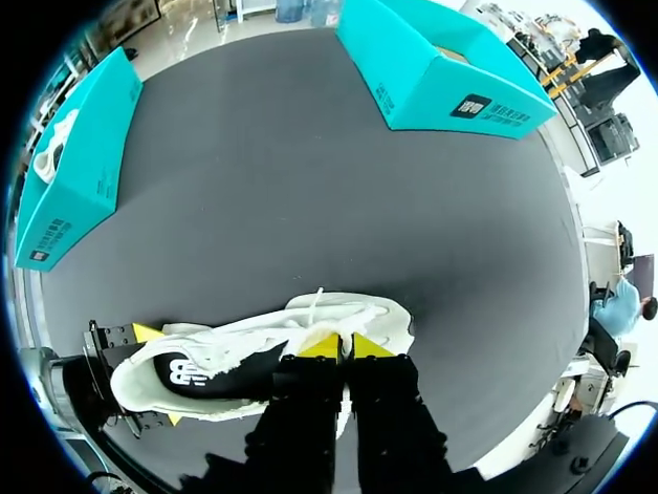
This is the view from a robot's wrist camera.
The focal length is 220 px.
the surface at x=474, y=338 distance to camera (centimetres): 24.1
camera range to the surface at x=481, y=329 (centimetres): 24.4
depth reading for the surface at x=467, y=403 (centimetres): 22.6
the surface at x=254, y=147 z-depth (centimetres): 24.1
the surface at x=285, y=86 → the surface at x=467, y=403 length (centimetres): 55.7
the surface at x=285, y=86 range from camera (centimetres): 25.9
